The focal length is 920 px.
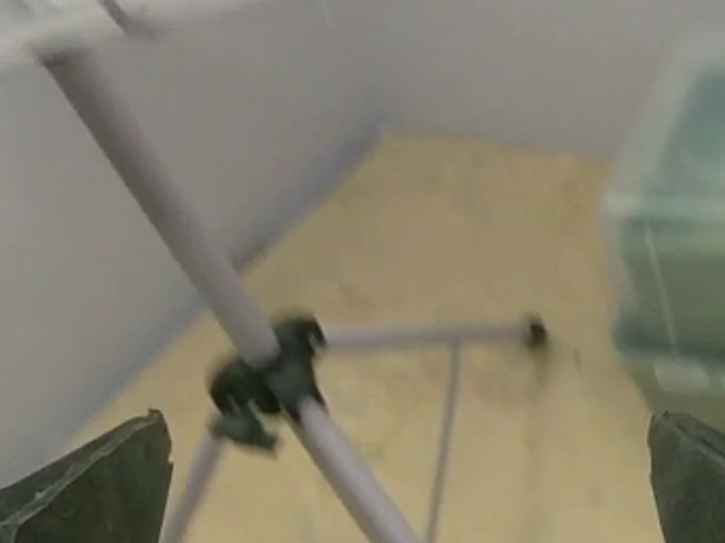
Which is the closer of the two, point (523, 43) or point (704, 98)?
point (704, 98)

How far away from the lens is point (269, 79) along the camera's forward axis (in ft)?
3.185

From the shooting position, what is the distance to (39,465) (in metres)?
0.881

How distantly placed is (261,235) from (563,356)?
0.412 meters

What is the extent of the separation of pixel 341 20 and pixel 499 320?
16.50 inches

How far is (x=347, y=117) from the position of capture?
1057 millimetres

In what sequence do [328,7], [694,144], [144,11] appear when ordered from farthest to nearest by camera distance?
1. [328,7]
2. [694,144]
3. [144,11]

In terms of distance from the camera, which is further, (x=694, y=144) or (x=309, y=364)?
(x=694, y=144)

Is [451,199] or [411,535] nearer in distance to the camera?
[411,535]

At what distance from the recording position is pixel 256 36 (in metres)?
0.949

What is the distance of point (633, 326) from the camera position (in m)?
0.525

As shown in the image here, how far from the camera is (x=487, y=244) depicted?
843mm

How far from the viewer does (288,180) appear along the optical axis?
1.015m

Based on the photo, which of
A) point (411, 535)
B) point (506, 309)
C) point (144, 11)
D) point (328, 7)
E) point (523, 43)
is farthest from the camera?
point (328, 7)

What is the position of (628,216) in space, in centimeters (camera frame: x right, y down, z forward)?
(14.2, -2.9, 48.0)

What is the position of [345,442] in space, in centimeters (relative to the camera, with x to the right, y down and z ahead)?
(-0.7, 7.9, 43.4)

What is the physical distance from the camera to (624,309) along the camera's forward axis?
1.716 feet

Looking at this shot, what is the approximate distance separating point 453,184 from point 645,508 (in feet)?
1.428

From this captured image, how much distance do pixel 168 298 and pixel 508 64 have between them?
0.409 m

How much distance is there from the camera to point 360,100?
106.5 cm

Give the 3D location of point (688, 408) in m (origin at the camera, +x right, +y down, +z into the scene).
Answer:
(0.193, 0.081, 0.537)

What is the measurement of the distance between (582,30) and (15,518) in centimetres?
75.7

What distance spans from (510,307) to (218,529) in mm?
290
